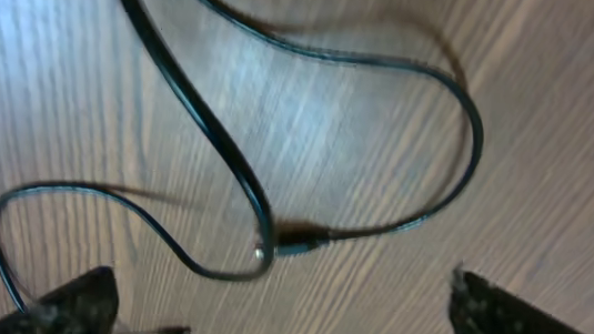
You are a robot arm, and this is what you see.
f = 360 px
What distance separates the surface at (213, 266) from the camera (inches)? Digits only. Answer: 10.1
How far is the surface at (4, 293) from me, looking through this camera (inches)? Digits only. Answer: 10.3
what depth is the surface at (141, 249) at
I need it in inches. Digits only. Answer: 9.6
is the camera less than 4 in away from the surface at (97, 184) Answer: no
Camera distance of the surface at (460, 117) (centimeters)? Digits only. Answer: 19.9
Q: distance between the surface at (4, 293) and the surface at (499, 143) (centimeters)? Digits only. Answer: 35.6
